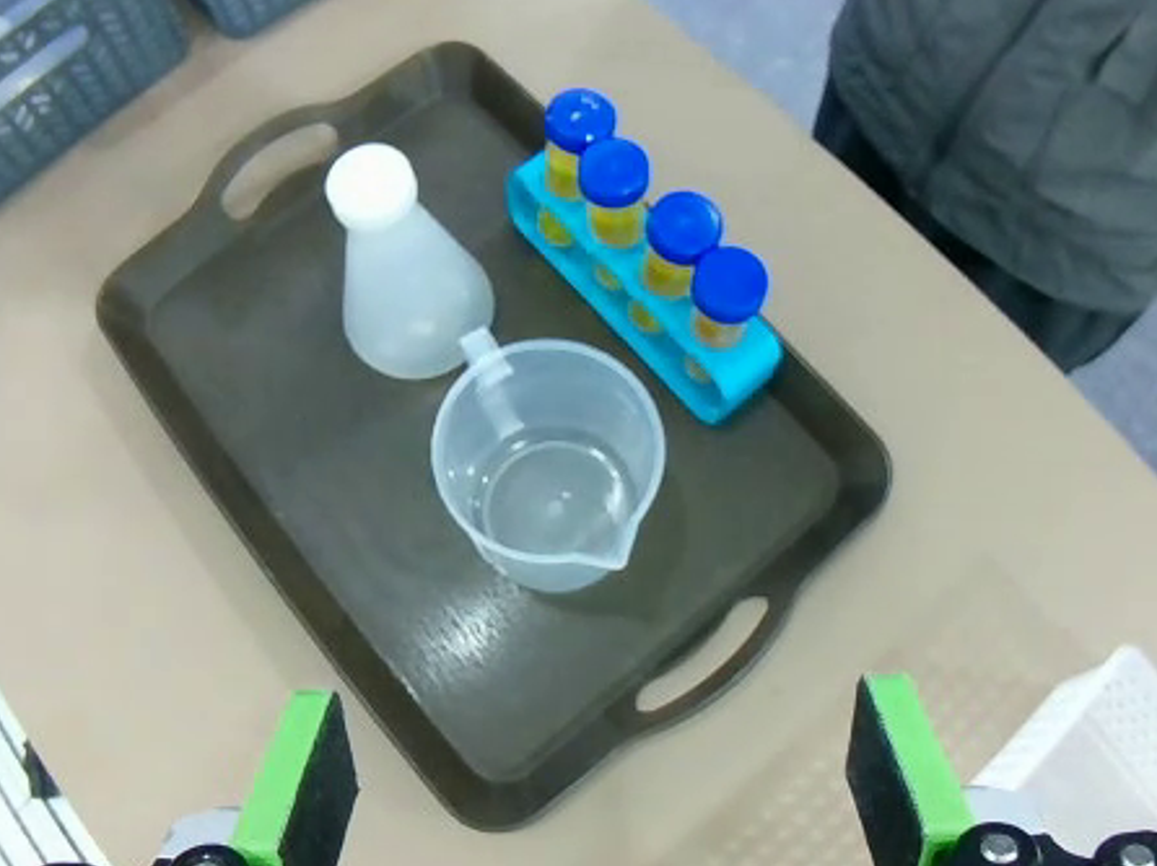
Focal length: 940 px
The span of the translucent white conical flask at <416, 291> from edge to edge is 0.061 m.
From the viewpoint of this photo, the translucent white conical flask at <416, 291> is 0.447 m away.
